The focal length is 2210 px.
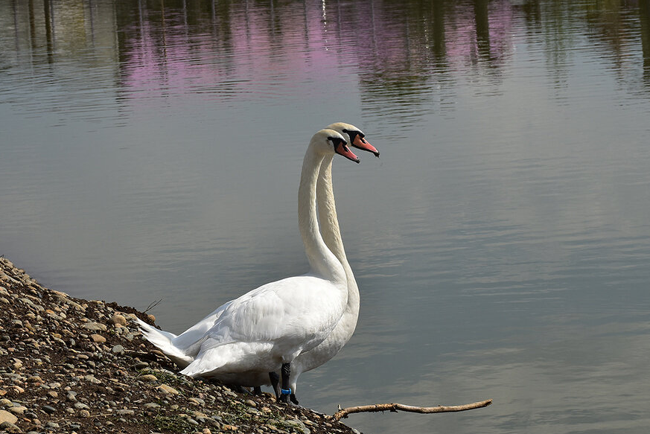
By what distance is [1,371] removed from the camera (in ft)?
43.8

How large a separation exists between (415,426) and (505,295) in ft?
16.9

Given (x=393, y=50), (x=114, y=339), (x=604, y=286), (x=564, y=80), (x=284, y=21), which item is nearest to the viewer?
(x=114, y=339)

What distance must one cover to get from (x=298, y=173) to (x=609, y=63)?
662 inches

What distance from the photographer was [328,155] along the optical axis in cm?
1685

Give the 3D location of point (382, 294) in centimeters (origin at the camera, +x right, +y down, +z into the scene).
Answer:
(53, 72, 2051)

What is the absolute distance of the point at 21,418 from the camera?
38.9 feet

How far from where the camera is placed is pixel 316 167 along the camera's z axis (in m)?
16.7

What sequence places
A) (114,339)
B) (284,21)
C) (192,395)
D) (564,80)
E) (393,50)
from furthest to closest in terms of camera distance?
(284,21) → (393,50) → (564,80) → (114,339) → (192,395)

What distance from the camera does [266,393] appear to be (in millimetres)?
15329

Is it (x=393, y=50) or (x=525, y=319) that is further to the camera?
(x=393, y=50)

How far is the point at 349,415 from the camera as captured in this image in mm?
15259

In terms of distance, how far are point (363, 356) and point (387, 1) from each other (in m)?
56.6

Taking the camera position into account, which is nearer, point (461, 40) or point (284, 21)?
point (461, 40)

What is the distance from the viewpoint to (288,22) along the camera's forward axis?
214 ft

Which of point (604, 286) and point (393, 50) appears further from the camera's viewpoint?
point (393, 50)

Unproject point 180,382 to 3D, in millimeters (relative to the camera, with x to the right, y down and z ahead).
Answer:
(-919, 1052, 14041)

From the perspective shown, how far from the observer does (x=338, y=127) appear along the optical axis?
1674cm

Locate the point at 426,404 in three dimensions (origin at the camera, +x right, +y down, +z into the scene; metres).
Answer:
(0.72, 1.34, 15.75)

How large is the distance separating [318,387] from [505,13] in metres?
46.7

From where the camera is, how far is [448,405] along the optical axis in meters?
15.7

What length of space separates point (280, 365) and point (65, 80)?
35.5m

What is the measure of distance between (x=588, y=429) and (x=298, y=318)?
212 cm
